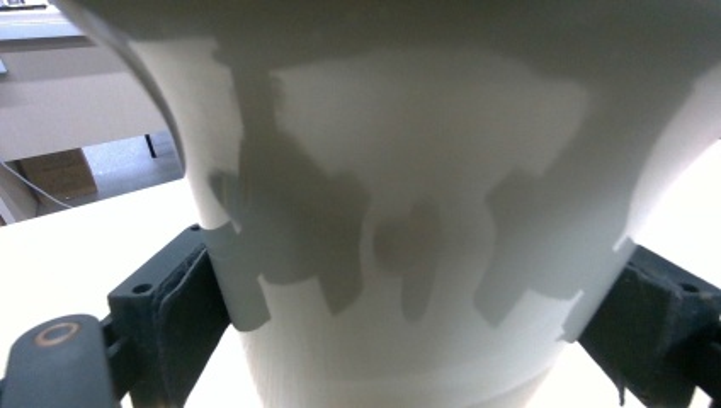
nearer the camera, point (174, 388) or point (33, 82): point (174, 388)
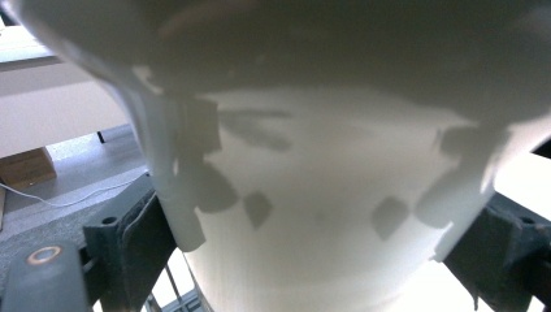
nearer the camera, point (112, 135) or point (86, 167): point (86, 167)
